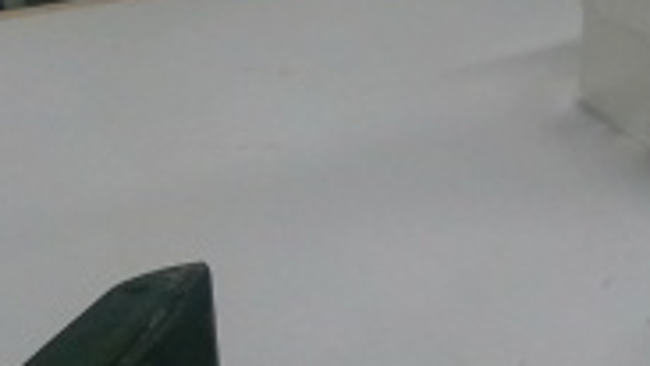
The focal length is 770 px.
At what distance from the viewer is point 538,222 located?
0.980 feet

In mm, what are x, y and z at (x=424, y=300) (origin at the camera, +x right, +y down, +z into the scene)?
(35, 41, 263)

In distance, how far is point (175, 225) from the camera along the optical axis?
0.299 metres

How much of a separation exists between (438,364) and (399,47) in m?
0.230

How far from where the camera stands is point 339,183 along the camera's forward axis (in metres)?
0.322

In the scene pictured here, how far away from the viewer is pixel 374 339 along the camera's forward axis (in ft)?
0.815

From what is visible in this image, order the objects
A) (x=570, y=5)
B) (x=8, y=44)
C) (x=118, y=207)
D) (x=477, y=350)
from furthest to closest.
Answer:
(x=570, y=5) → (x=8, y=44) → (x=118, y=207) → (x=477, y=350)

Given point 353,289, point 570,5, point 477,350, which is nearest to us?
point 477,350

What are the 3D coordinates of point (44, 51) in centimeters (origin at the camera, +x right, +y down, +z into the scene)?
(-13.8, -6.4, 41.7)

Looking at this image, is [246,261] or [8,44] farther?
[8,44]

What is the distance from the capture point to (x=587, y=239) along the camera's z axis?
290 millimetres

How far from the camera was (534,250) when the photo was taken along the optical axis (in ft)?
0.935

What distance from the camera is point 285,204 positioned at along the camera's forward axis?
31.0 cm

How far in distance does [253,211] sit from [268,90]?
97 mm

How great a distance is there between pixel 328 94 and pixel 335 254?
0.122 meters

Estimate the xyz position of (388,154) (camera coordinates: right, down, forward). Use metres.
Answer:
(0.029, -0.012, 0.339)

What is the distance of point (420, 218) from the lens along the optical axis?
0.991 feet

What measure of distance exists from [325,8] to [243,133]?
0.144 metres

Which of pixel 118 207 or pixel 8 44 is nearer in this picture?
pixel 118 207

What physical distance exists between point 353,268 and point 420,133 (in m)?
0.099

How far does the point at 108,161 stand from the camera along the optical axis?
1.099 ft

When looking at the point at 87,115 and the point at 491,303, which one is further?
the point at 87,115

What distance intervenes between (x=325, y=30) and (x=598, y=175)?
185 mm
